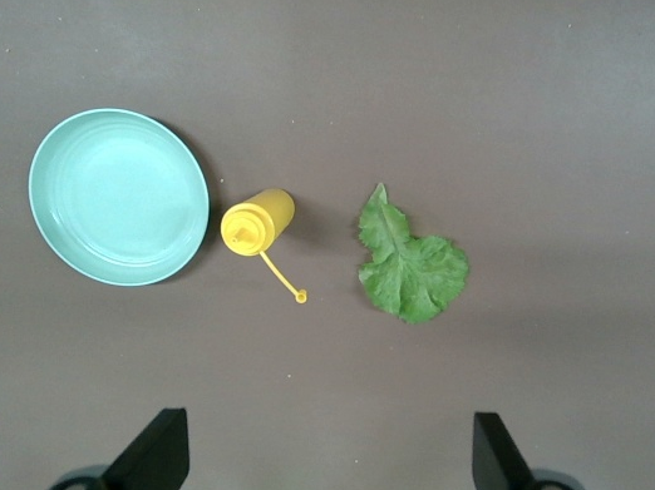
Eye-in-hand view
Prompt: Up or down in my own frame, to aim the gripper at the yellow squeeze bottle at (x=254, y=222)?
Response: up

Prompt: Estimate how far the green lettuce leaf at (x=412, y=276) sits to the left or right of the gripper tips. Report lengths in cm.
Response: 6.8 to the right

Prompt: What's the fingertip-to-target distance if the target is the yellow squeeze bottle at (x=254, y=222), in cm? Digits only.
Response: 27.4

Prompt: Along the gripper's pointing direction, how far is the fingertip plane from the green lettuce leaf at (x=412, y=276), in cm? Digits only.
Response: 40.8

